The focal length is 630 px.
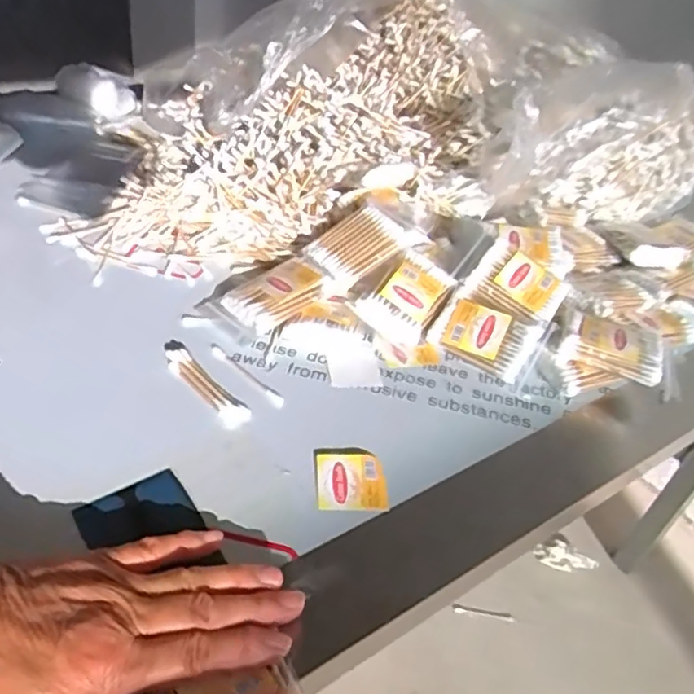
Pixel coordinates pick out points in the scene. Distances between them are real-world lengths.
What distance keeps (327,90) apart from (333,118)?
41 millimetres

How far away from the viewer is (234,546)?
0.353m

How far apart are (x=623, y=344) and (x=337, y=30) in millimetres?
572

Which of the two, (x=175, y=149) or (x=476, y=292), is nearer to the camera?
(x=476, y=292)

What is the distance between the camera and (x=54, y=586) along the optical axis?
0.956 feet

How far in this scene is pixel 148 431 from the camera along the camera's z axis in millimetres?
408

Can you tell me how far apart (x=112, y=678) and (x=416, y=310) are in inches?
12.75

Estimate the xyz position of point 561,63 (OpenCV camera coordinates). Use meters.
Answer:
(0.253, -0.334, 0.747)

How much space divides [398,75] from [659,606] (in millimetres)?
795

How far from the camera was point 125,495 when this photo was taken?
370mm

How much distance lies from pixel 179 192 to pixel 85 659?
41.1 centimetres

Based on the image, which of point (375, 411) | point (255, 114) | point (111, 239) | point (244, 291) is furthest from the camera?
point (255, 114)

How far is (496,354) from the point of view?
19.11 inches

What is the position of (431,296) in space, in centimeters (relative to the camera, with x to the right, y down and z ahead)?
(6.8, -4.1, 50.9)

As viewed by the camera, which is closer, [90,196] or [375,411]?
[375,411]

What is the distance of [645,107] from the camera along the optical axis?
657 millimetres

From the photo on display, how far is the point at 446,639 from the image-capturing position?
0.799 m

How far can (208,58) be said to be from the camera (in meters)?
0.756

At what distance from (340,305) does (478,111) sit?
0.342 meters

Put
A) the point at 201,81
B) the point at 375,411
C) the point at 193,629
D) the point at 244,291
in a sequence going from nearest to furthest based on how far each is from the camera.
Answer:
the point at 193,629 < the point at 375,411 < the point at 244,291 < the point at 201,81

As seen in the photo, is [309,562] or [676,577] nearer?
[309,562]

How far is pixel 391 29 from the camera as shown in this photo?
0.811 meters

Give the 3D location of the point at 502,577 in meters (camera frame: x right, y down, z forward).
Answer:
(0.211, 0.314, 0.862)
